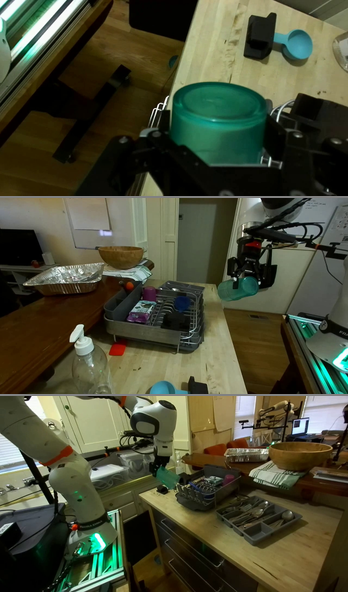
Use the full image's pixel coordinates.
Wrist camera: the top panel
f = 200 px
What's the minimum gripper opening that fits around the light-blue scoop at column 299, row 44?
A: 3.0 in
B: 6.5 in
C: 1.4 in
A: 3.0 in
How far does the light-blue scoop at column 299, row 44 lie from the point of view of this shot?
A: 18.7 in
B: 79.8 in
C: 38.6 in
A: 18.7 in
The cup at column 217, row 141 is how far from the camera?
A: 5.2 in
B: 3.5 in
A: 5.2 in
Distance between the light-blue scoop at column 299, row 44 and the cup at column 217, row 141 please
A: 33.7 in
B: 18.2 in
B: 18.2 in
